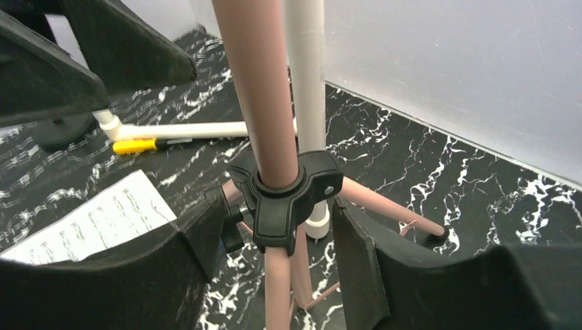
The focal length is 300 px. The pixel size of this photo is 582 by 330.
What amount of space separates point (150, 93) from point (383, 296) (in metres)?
0.699

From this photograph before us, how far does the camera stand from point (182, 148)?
1.775 feet

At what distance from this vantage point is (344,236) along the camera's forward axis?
0.117 metres

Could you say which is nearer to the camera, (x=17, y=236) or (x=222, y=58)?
(x=17, y=236)

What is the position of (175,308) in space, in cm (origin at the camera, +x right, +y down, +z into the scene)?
(-3.4, 4.1, 8.7)

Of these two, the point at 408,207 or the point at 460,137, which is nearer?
the point at 408,207

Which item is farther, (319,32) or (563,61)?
(563,61)

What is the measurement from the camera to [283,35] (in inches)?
3.83

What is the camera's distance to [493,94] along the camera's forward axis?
447mm

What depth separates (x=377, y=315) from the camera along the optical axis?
0.076 m

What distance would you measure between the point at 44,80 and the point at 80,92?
1.4 cm

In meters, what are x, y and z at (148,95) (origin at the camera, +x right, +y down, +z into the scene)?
(-0.313, -0.158, 0.648)

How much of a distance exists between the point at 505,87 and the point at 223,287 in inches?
19.11

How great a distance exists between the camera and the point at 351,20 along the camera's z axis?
0.527 m

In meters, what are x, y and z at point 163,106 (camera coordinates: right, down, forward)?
(-0.270, -0.130, 0.625)

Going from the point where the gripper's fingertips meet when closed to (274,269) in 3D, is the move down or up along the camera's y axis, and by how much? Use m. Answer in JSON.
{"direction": "down", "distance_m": 0.031}

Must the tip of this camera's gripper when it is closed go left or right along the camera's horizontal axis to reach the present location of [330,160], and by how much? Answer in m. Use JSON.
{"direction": "right", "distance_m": 0.029}

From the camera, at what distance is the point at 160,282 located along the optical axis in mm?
77

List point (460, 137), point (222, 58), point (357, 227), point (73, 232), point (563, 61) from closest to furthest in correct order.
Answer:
point (357, 227), point (563, 61), point (73, 232), point (460, 137), point (222, 58)

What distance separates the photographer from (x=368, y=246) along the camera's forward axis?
0.278 feet

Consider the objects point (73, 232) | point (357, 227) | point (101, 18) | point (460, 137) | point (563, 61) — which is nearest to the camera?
point (357, 227)

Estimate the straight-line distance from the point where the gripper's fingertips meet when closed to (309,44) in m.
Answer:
0.108

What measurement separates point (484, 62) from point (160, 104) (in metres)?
0.592

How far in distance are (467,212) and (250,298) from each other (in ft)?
1.048

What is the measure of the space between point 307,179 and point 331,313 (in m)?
0.265

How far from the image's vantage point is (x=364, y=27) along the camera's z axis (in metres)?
0.519

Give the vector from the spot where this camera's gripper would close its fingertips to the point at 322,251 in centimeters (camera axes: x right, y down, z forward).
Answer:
(5.0, 9.4, 25.2)
